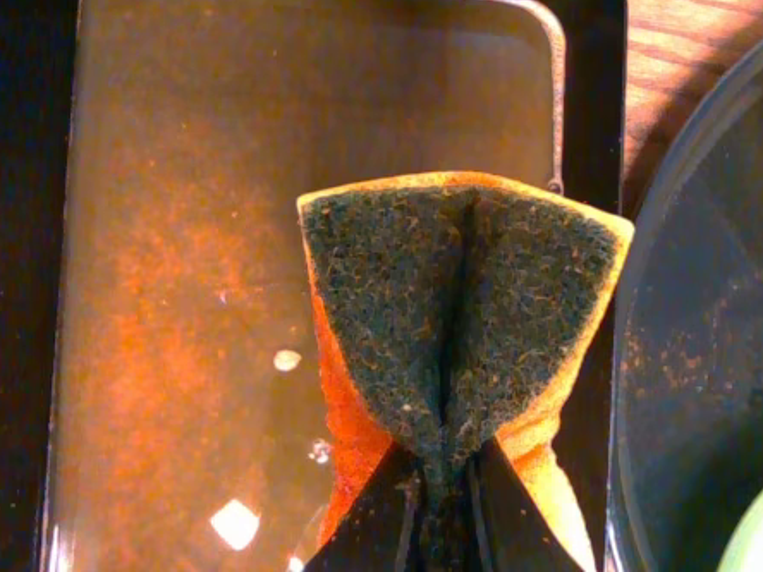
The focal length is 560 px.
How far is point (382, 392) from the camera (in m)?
0.083
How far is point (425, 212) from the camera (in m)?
0.086
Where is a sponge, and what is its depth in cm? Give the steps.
Location: (466, 263)
Edges: (431, 512), (470, 174)
Span in the image = sqrt((470 - 431)^2 + (512 - 174)^2) = 340 px
Actual span: about 5.1 cm
Distance from the camera = focal length * actual span / span in the image = 560 * 5.1 / 340 = 8.4 cm
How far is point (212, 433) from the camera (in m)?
0.194
